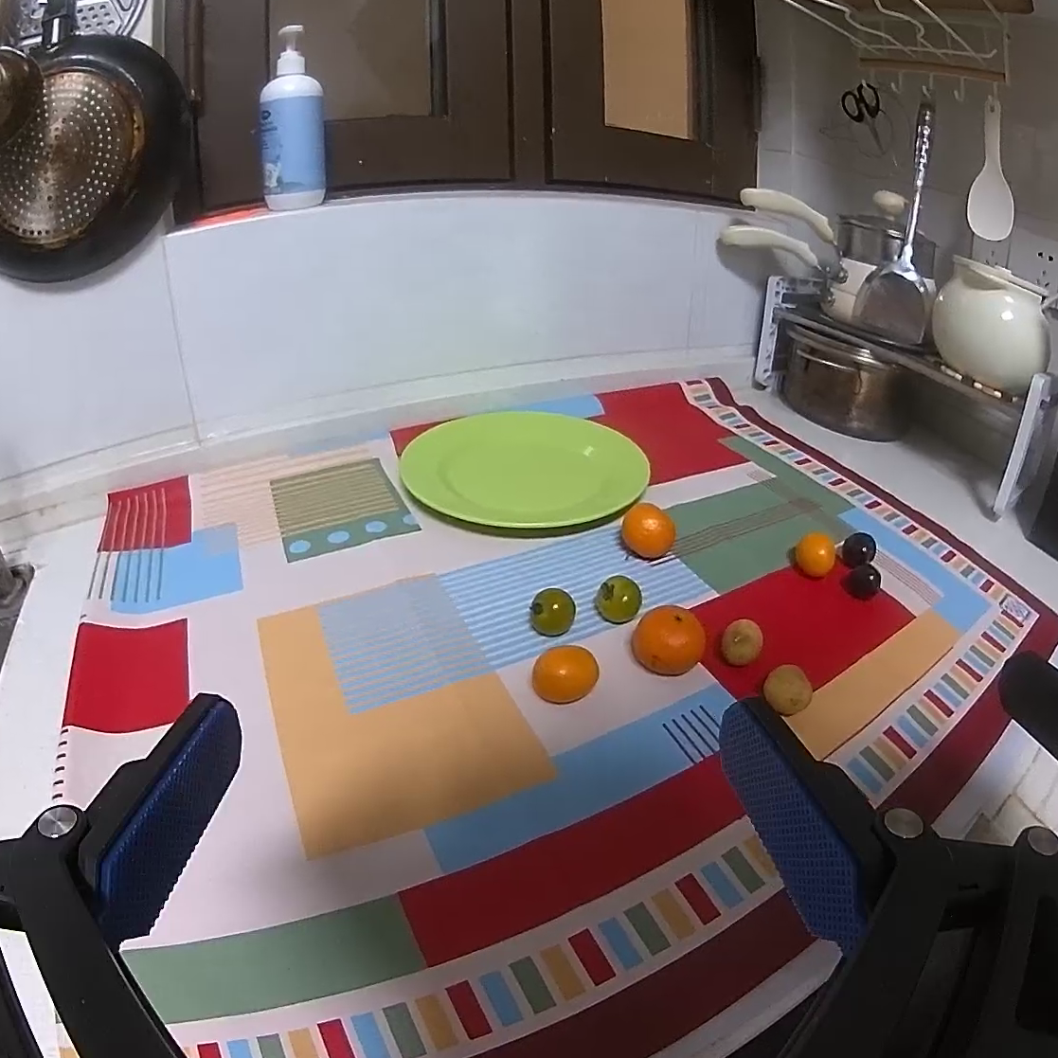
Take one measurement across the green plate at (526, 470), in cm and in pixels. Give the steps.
Physical span ≈ 21.4 cm
Opposite edges: (399, 472), (651, 472)
Span in the image = 651 - 399 = 252 px
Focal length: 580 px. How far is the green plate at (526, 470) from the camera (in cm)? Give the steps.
Depth = focal length · physical span / span in the image = 580 · 21.4 / 252 = 49.3 cm
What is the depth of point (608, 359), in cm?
64.7
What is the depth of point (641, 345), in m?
0.657
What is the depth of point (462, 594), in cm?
38.1
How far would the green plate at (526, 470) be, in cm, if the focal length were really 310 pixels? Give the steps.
Depth = focal length · physical span / span in the image = 310 · 21.4 / 252 = 26.3 cm
